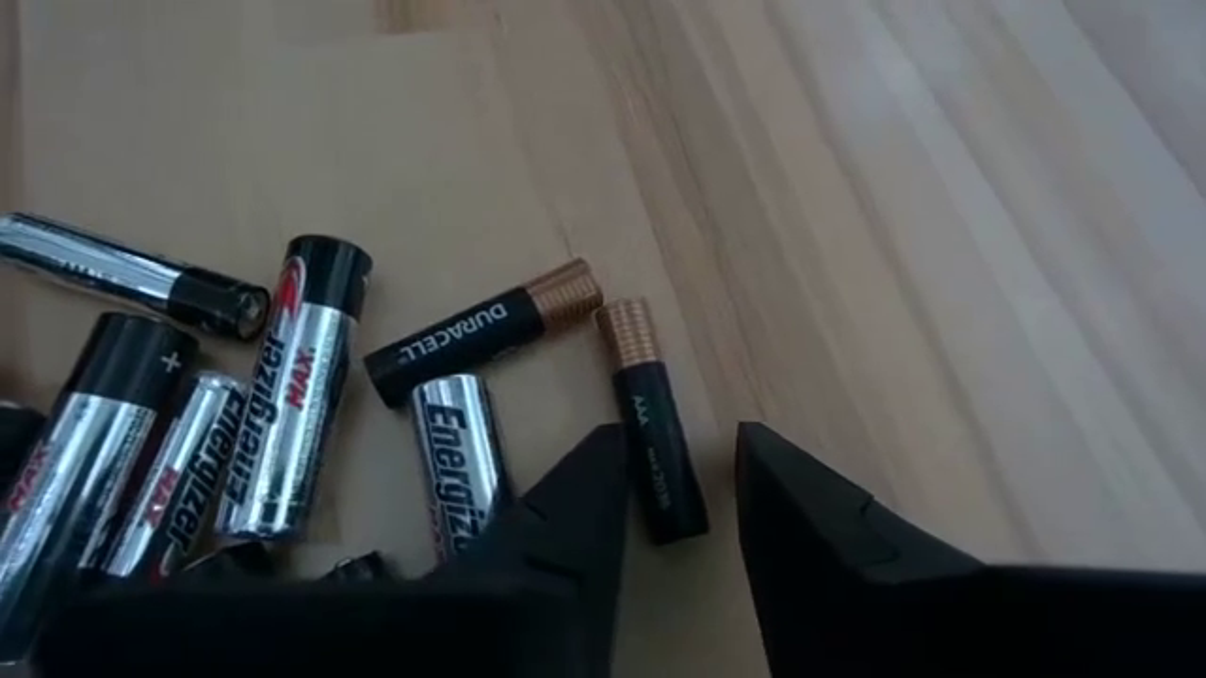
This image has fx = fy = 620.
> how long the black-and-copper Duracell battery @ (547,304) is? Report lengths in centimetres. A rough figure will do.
Approx. 4 cm
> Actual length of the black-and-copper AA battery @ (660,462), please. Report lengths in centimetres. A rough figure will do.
Approx. 4 cm
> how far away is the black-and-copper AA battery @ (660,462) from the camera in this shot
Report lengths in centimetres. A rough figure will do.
Approx. 10 cm
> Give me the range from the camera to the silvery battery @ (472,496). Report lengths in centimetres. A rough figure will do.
Approx. 9 cm
